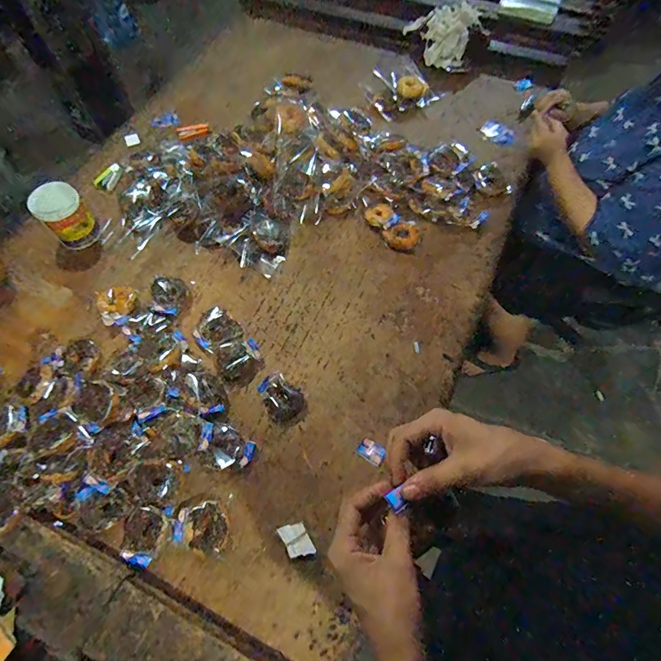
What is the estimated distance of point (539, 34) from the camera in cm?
135.5

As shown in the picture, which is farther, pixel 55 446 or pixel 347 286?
pixel 347 286

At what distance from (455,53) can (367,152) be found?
53.2cm

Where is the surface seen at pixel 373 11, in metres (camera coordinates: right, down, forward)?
(0.156, -1.169, 1.421)

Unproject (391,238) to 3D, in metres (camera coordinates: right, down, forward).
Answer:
(0.156, -0.236, 1.004)

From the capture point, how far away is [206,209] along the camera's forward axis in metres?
0.98

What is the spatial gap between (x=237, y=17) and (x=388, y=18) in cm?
53.9

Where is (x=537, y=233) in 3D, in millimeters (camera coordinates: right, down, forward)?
(597, -280, 1129)

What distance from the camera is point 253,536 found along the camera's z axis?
2.390ft

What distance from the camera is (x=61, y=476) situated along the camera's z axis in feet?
2.36

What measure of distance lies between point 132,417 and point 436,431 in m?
0.64

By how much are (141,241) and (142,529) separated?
67.9 cm

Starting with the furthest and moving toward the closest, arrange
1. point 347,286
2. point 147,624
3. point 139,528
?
point 347,286
point 139,528
point 147,624

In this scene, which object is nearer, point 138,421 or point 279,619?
point 279,619

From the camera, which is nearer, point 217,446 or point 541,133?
point 217,446

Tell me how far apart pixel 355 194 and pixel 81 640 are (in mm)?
1058

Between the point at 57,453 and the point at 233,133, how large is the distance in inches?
36.39

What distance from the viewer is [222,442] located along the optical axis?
78.0 centimetres

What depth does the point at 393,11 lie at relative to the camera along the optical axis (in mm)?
1404

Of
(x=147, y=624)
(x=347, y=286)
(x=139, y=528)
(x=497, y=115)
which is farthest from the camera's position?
(x=497, y=115)

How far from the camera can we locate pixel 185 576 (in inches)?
26.94

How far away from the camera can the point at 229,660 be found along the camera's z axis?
61.6cm

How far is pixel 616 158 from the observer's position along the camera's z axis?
95.2 cm
